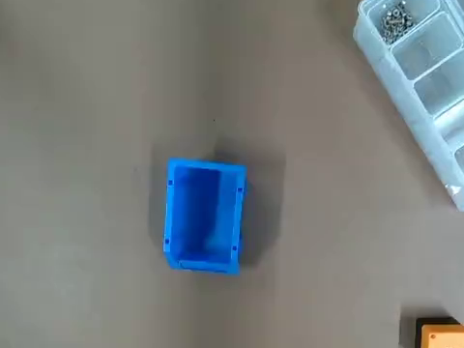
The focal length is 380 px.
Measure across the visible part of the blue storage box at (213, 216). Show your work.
Physical size: about 11.0 cm
Edge pixels: (166, 213), (241, 219)
Size in the image = sqrt((241 - 166)^2 + (219 - 213)^2) = 75 px
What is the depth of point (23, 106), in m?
0.608
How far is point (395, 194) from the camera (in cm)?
62.7
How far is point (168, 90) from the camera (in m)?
0.602
